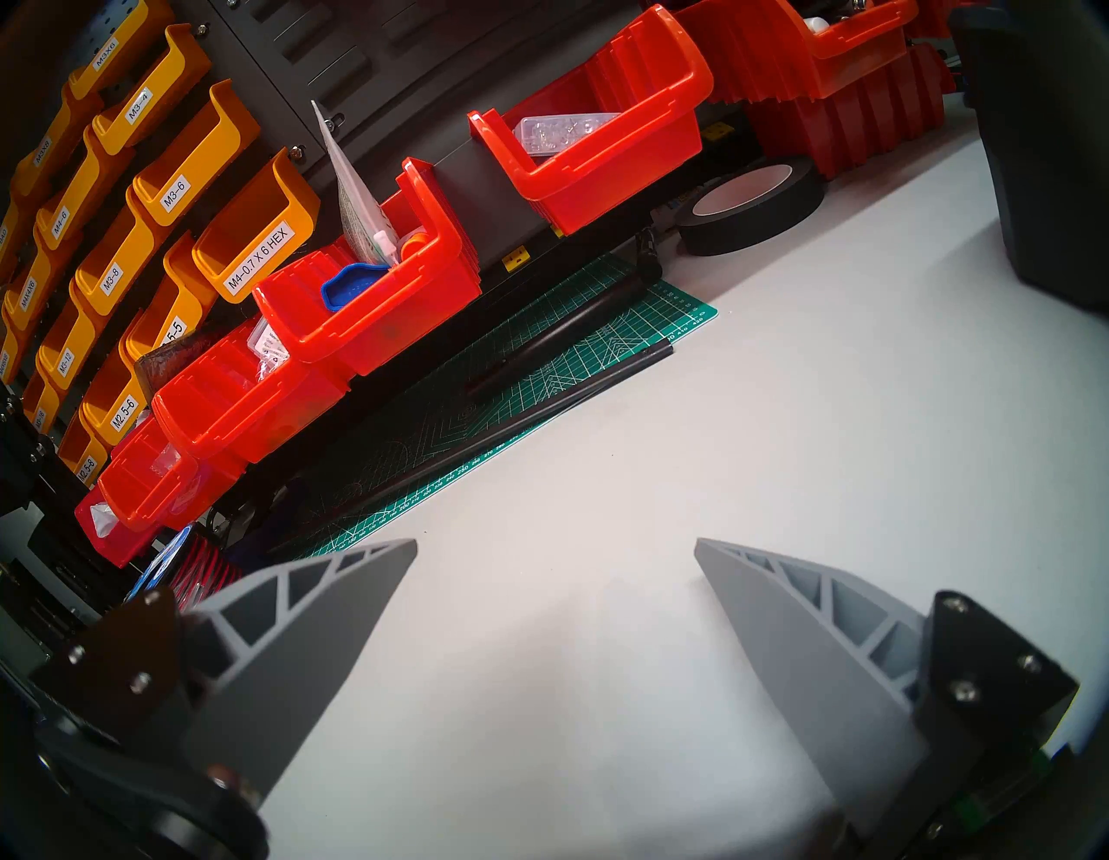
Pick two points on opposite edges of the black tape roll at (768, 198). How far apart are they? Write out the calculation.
Physical size ≈ 10.6 cm
Edge pixels: (681, 235), (822, 178)
Size in pixels = √((822 - 681)² + (235 - 178)²) = 152 px
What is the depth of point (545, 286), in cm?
45.0
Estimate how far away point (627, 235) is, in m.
0.421
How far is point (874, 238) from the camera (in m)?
0.203
